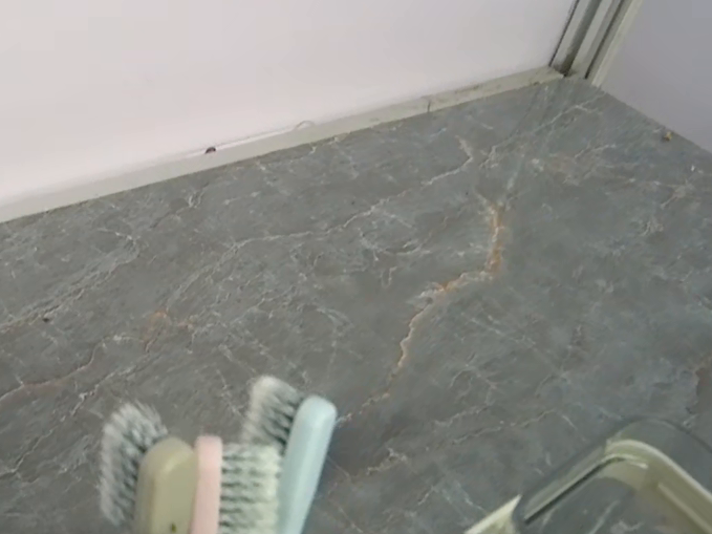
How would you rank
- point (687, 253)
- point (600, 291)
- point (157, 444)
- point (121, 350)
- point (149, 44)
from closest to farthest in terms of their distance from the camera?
point (157, 444)
point (121, 350)
point (149, 44)
point (600, 291)
point (687, 253)

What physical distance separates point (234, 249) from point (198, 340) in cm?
7.6

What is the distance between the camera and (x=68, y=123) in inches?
17.17

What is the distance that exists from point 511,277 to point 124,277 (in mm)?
237

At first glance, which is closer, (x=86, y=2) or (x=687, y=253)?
(x=86, y=2)

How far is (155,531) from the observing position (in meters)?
0.113

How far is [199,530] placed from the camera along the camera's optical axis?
0.124 metres

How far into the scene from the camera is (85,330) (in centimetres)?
35.9

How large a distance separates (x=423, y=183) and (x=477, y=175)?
0.047 m

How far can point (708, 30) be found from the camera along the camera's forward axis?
2.277 feet

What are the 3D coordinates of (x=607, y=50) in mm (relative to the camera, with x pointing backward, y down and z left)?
(-744, -187, -213)

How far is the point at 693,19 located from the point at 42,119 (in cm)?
55.0

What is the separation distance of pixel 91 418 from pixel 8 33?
0.219 meters

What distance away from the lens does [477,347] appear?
0.432m

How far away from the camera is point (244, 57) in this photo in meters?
0.509

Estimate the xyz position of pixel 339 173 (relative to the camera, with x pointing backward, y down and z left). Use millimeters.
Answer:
(-522, -62, 16)

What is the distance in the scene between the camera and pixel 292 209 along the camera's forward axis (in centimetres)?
47.9

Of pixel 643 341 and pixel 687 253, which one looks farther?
pixel 687 253

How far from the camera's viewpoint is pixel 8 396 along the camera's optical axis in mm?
317

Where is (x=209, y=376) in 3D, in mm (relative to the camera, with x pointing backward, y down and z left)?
(-363, 53, 76)

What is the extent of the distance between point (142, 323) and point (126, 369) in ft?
0.107

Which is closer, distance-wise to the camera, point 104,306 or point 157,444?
point 157,444

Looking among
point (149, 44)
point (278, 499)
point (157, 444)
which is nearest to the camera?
point (157, 444)
